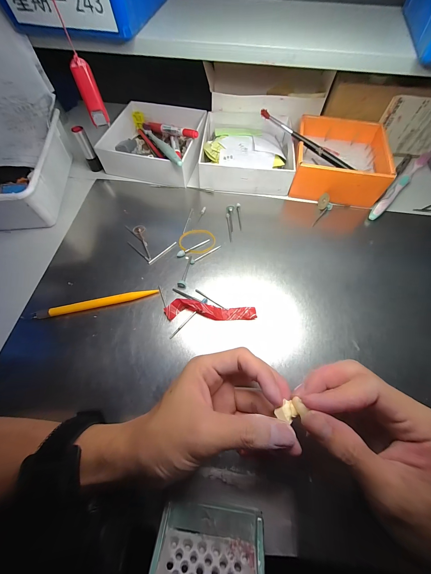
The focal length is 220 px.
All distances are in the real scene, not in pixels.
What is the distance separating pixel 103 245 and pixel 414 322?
1.638 ft

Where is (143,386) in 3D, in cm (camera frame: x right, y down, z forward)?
(-6.8, 9.5, 21.4)

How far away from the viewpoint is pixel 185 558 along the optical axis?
0.495 ft

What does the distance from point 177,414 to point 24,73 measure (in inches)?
16.91

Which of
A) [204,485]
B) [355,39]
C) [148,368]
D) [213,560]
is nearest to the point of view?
[213,560]

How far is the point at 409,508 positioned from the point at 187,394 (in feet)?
0.442

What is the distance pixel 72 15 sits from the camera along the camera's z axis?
0.223 meters

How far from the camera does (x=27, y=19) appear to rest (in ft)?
0.772

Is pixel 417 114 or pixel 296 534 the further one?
pixel 417 114

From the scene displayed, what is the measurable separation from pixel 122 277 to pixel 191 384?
30.5cm

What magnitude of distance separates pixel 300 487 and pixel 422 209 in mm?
380

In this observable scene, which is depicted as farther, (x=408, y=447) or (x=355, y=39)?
(x=355, y=39)

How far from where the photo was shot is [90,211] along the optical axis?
33.7 cm

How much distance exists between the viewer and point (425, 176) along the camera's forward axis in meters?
0.349

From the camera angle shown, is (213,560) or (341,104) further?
(341,104)

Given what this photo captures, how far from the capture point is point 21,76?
28.2cm

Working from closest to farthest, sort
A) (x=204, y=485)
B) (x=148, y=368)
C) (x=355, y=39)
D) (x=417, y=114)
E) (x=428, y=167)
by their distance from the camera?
1. (x=204, y=485)
2. (x=148, y=368)
3. (x=355, y=39)
4. (x=417, y=114)
5. (x=428, y=167)

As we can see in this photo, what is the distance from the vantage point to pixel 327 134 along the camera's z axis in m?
0.345

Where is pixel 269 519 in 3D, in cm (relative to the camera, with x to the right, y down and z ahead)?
(4.2, 18.0, 17.4)

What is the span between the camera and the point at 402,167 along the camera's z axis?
35.2cm

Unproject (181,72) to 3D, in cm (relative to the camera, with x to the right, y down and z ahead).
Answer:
(-7.8, -49.0, 51.2)

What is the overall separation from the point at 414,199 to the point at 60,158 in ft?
1.694

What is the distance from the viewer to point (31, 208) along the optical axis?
26.6 centimetres
